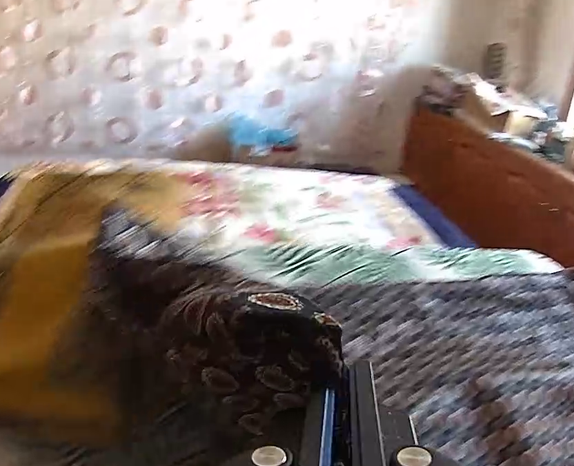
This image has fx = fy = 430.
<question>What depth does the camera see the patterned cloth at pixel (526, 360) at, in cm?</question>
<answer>The depth is 31 centimetres.</answer>
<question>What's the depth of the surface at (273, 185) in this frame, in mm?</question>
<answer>It's about 1365 millimetres away.</answer>
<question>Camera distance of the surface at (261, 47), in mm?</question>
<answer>1892 millimetres from the camera.</answer>
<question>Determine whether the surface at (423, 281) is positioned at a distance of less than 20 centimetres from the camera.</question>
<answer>No</answer>
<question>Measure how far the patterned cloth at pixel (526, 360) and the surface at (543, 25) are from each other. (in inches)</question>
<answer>Around 85 inches, point to point.</answer>
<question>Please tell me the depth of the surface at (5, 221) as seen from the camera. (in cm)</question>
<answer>The surface at (5, 221) sits about 34 centimetres away.</answer>
